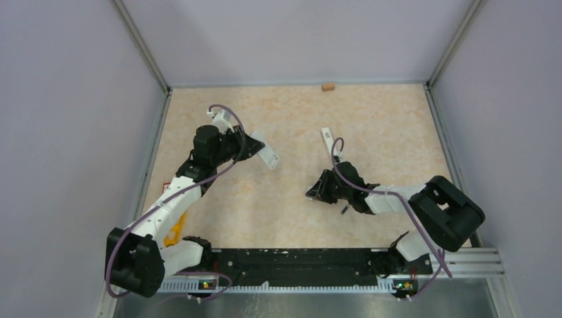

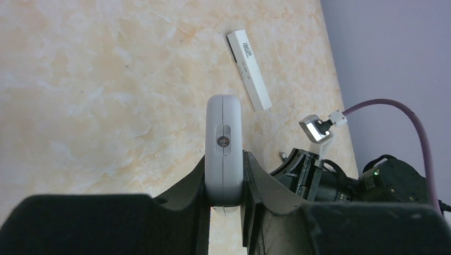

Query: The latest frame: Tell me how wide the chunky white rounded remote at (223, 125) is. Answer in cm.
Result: 1.6 centimetres.
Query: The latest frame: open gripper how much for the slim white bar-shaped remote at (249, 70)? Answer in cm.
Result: 3.6 centimetres.
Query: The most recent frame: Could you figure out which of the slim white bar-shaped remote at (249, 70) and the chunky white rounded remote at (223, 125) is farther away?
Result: The slim white bar-shaped remote.
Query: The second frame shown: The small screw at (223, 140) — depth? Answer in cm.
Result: 10.3 centimetres.
